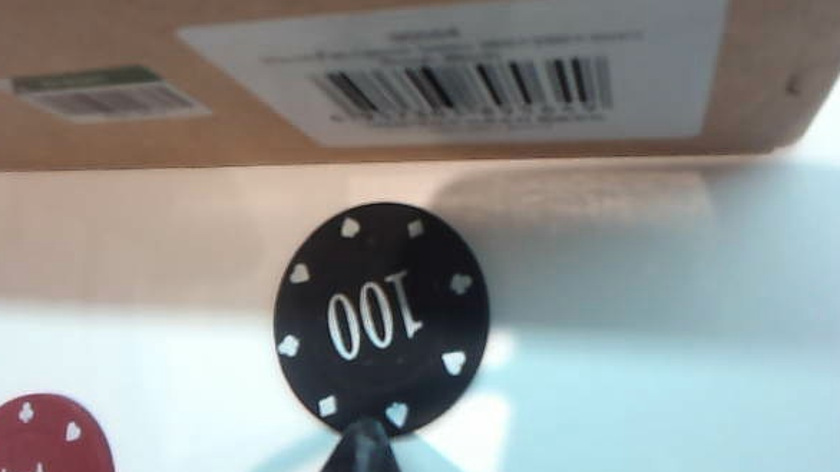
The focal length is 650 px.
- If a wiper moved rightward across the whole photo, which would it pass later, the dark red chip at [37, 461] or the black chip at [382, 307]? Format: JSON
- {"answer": "the black chip"}
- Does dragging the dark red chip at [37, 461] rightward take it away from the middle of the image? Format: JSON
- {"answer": "no"}
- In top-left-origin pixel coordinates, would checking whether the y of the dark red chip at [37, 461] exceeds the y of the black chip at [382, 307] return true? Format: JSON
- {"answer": "yes"}
